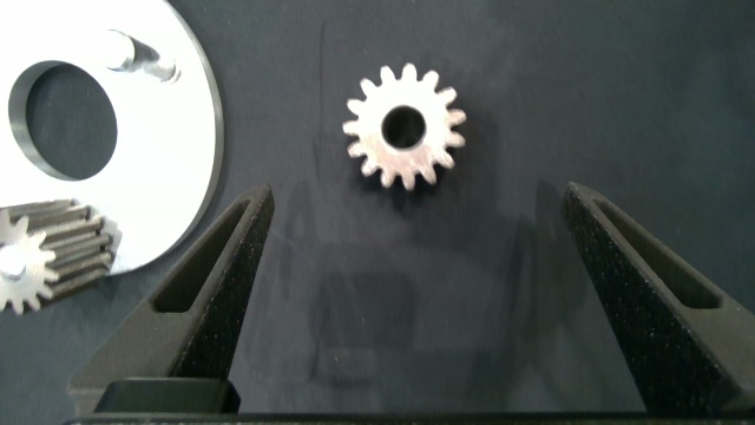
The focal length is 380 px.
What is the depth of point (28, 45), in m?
0.161
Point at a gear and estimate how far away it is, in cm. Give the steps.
Location: (407, 98)
Opposite edges: (401, 179), (407, 64)
Size in the image = √((407 - 401)² + (179 - 64)²) = 115 px
Physical size ≈ 4.0 cm
Depth = focal length · physical size / size in the image = 380 · 4.0 / 115 = 13.2 cm
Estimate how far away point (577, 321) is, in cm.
16.5
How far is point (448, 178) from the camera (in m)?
0.160
